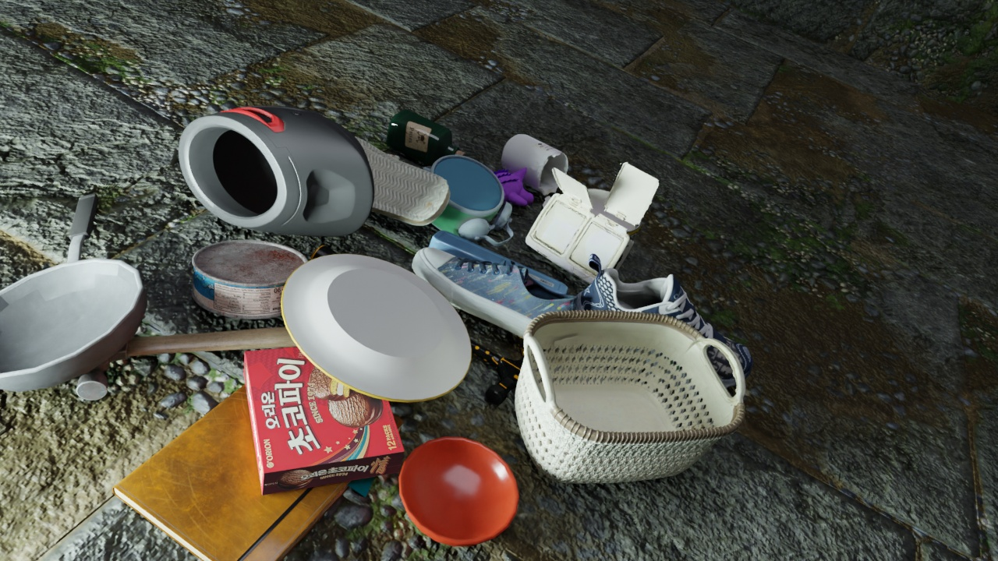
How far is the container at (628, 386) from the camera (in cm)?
80.9
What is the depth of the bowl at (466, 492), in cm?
72.1
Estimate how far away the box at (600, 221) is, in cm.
104.0
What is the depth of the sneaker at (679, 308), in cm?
94.9
